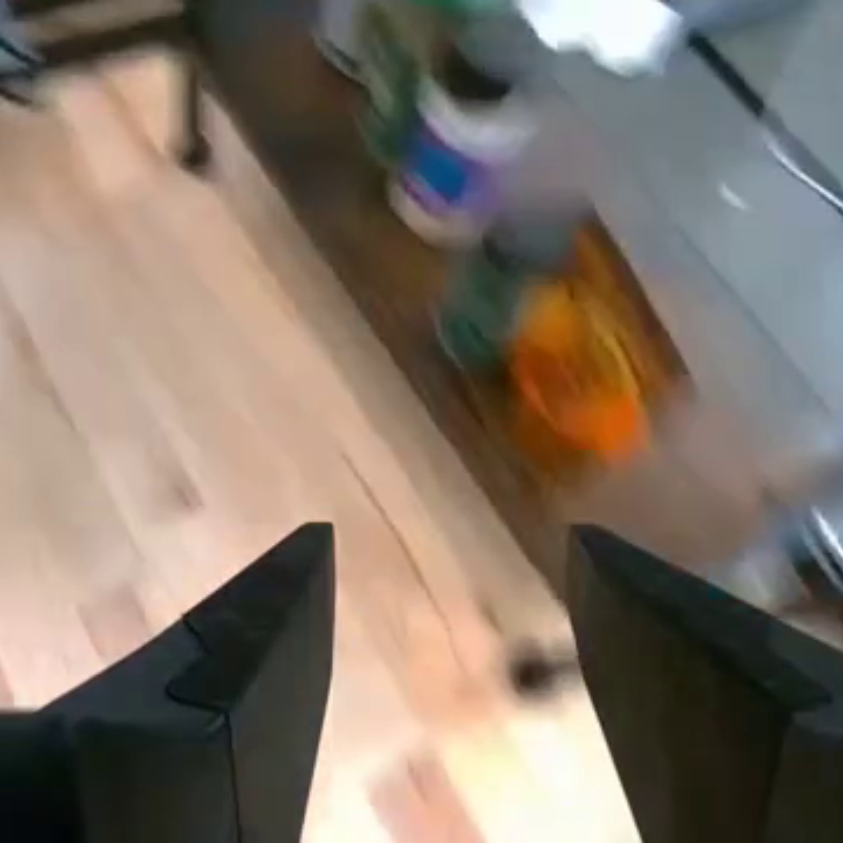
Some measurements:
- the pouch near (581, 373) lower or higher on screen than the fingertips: Higher
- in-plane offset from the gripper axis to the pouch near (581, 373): Right: 76 millimeters and down: 38 millimeters
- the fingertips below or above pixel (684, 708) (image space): Above
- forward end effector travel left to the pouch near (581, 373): 215 millimeters
